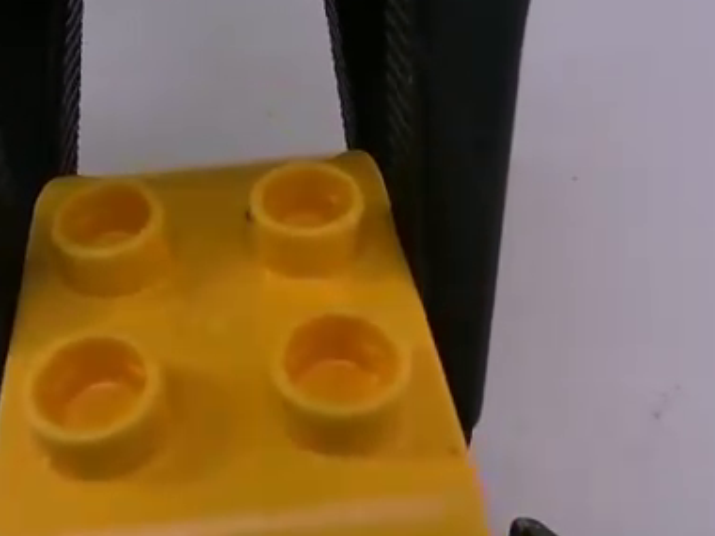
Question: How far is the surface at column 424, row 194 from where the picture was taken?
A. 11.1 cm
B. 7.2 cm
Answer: B

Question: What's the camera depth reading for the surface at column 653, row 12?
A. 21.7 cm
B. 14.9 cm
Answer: A

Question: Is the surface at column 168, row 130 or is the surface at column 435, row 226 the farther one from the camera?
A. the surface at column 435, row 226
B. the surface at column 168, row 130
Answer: B

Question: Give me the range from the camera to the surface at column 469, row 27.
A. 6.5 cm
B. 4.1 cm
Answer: A

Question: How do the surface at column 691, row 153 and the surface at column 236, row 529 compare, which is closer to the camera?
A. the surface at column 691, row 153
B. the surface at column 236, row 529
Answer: B

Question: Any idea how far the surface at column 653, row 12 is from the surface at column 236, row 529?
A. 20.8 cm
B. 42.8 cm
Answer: A

